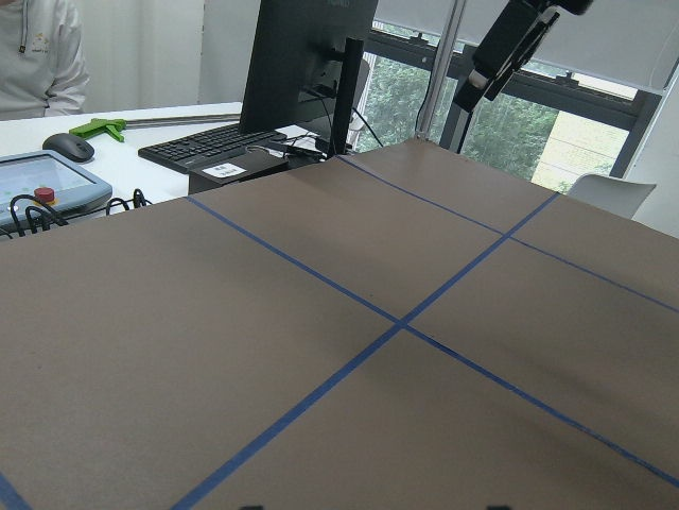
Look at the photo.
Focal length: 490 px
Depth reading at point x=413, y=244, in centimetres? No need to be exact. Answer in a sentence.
It's 79 cm away.
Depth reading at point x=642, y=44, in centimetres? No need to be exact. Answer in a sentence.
It's 199 cm away.
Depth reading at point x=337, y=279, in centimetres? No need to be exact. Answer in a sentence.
It's 65 cm away.
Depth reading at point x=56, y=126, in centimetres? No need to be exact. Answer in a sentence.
It's 118 cm away.
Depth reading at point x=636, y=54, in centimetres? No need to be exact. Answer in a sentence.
It's 202 cm away.
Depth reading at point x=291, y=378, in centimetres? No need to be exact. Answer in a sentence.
It's 47 cm away.
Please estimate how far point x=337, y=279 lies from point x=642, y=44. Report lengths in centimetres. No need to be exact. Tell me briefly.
approx 203 cm
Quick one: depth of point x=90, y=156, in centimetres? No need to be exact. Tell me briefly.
Somewhere near 106 cm.
